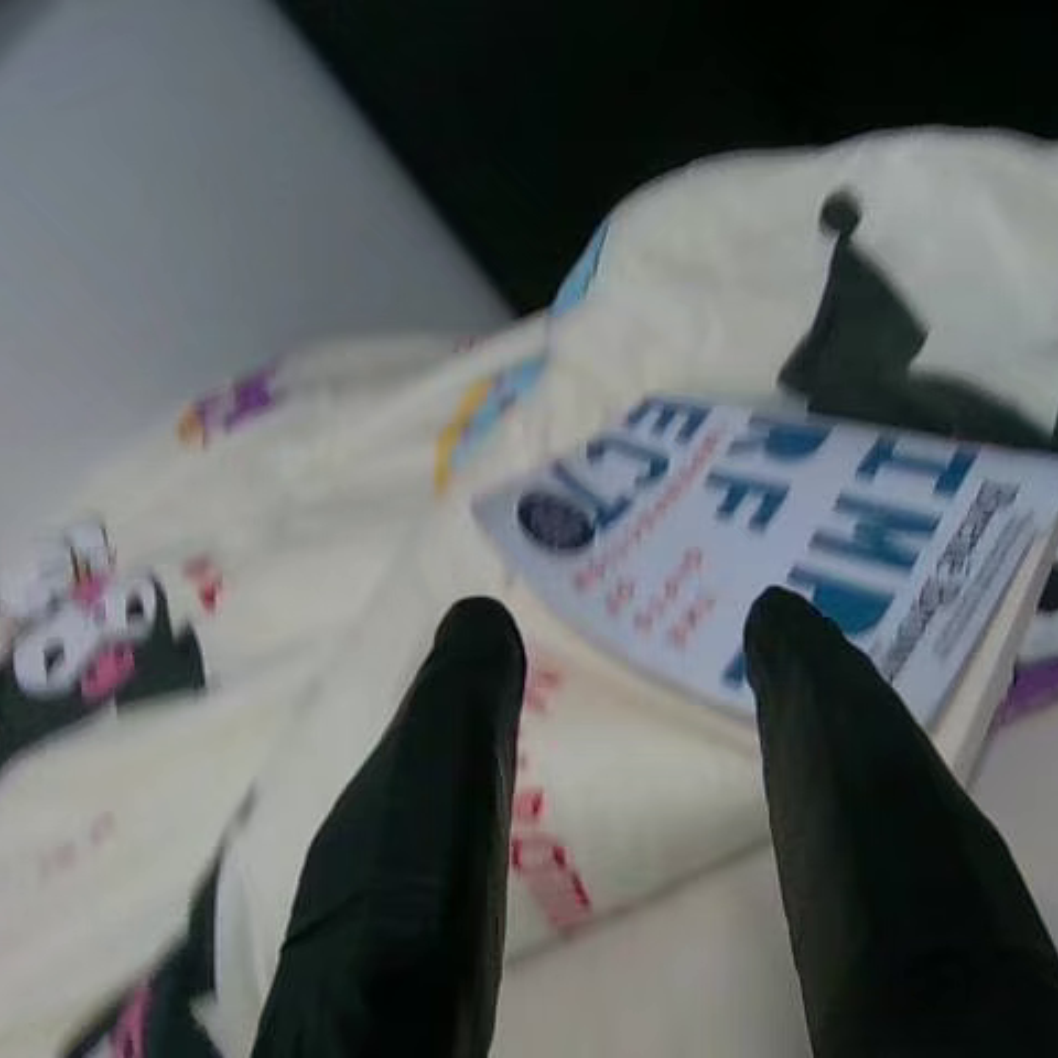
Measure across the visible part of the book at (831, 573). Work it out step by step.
True size ~ 19.8 cm
Edges: (476, 517), (1031, 606)
Size in pixels = sqrt((1031 - 476)**2 + (606 - 517)**2) = 562 px
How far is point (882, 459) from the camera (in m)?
0.339
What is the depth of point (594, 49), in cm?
83.2
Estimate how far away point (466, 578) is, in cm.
37.5
